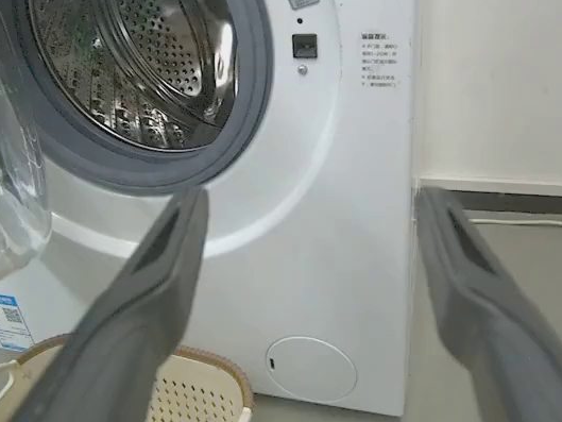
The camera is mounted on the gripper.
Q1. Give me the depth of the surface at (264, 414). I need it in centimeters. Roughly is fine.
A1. 72 cm

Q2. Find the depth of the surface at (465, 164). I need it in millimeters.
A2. 1039 mm

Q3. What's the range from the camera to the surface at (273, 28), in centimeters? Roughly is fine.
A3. 46 cm

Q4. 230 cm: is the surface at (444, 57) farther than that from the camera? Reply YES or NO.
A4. NO

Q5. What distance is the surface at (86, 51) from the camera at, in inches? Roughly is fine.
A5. 28 in

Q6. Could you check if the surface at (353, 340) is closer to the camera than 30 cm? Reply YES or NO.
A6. NO

